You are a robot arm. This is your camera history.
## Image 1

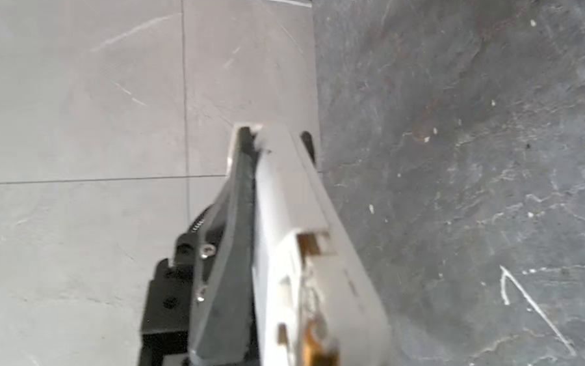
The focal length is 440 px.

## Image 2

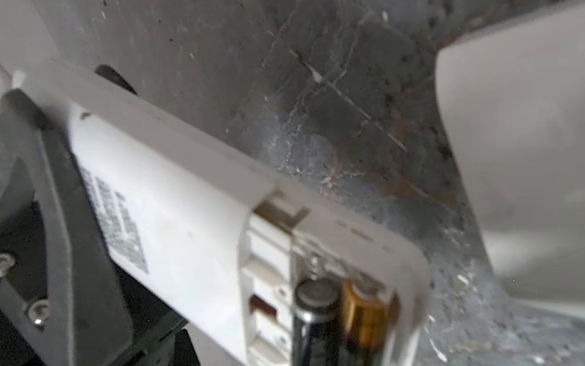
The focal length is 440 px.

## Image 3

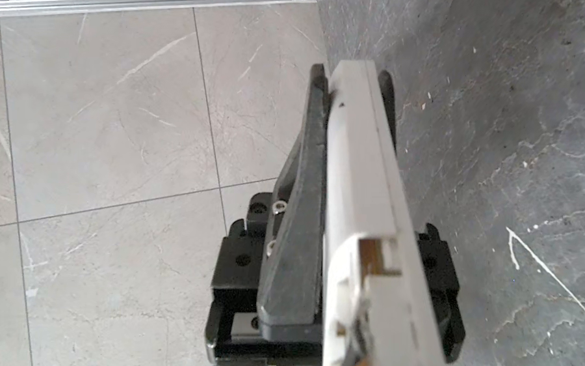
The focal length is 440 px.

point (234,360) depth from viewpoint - 17.3 centimetres
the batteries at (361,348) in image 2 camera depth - 8.5 centimetres
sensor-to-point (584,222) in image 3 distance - 19.8 centimetres
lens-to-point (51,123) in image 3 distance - 65.5 centimetres
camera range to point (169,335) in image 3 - 64.1 centimetres
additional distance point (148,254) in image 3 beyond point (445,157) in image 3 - 32.0 centimetres
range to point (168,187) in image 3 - 66.3 centimetres
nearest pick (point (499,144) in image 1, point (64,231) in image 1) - Point (499,144) in image 1
